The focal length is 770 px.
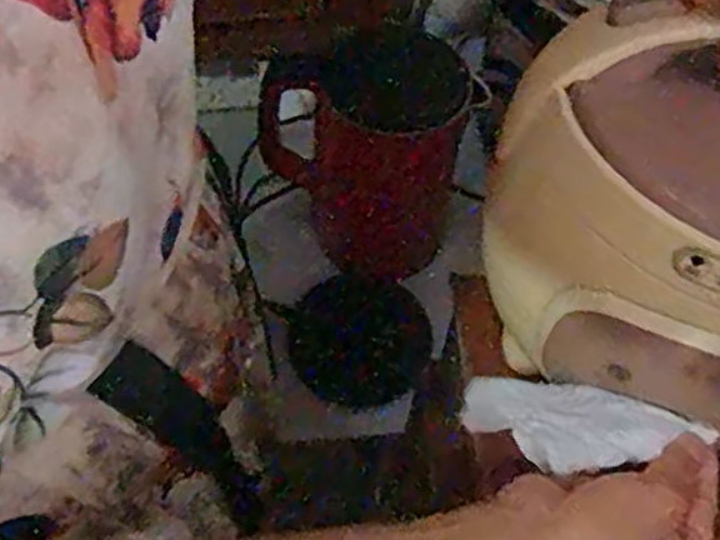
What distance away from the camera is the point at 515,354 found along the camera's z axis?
1.593 ft

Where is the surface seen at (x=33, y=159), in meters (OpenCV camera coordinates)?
(-0.090, -0.031, 0.210)

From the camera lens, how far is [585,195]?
1.198ft

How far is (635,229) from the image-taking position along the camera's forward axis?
347 millimetres

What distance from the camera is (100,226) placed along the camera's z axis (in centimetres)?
23.0

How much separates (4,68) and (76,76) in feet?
0.06

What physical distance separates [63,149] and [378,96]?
1.905ft

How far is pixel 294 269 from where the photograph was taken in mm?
773

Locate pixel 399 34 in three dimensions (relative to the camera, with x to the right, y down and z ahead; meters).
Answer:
(0.040, -0.239, 0.770)

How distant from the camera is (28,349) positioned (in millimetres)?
220

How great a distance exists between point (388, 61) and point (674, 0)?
1.445 feet

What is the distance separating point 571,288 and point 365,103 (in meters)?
0.44

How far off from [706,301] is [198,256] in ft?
0.87

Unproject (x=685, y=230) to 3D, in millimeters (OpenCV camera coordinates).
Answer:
(140, -17, 334)

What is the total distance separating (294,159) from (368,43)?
0.14 metres

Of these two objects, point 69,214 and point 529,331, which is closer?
point 69,214

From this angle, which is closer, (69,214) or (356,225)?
(69,214)

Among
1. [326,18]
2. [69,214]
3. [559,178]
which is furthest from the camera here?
[326,18]

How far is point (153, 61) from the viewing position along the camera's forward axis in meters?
0.26

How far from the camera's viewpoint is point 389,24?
77.1cm

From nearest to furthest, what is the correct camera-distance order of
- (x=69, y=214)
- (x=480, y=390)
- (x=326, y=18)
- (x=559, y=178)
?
1. (x=69, y=214)
2. (x=559, y=178)
3. (x=480, y=390)
4. (x=326, y=18)

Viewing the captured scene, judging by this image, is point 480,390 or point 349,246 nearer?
point 480,390

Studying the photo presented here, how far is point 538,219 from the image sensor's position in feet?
1.33
